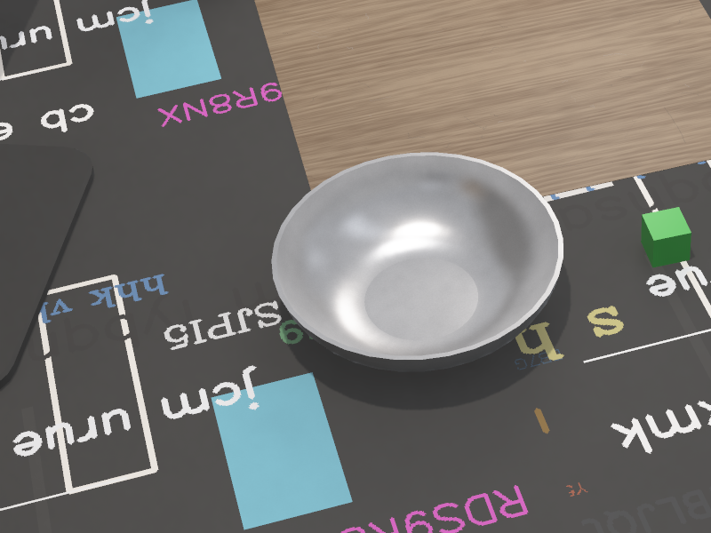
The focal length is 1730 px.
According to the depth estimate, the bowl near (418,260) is 108 centimeters from the camera.
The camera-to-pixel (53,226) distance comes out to 112 centimeters.
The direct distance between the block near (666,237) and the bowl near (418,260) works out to 15 centimeters.
